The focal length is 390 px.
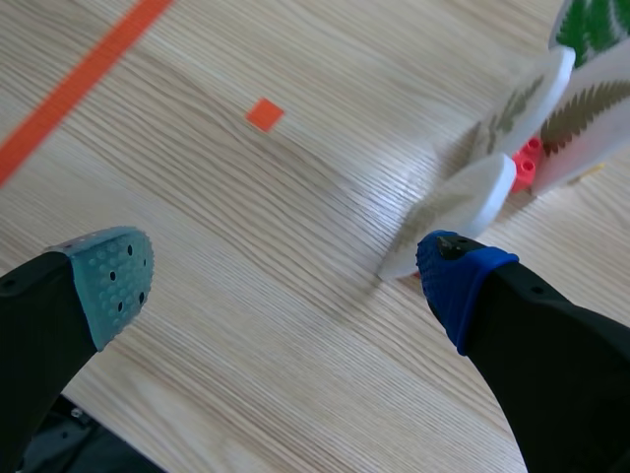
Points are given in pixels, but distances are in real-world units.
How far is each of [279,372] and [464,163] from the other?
182mm

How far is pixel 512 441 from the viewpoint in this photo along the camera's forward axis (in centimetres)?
22.5

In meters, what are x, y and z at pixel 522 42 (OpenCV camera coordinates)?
(0.151, -0.144, 0.286)

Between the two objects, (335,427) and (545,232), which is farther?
(545,232)

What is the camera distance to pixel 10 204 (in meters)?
0.239

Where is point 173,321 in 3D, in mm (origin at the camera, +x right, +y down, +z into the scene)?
(-88, 52, 230)

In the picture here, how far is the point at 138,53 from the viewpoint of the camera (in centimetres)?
26.6

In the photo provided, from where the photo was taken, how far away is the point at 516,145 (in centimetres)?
19.5

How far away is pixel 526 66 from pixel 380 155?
0.439ft

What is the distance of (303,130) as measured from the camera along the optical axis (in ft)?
0.855

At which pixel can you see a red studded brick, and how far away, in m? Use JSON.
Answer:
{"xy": [525, 167], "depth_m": 0.245}

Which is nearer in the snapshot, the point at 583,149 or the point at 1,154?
the point at 583,149

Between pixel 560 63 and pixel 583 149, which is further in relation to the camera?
pixel 583 149

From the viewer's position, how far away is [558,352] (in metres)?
0.071

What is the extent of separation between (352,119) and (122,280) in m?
0.198

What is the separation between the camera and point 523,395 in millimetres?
81

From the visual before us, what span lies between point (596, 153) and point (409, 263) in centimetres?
11.7

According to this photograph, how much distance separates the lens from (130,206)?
24.3cm
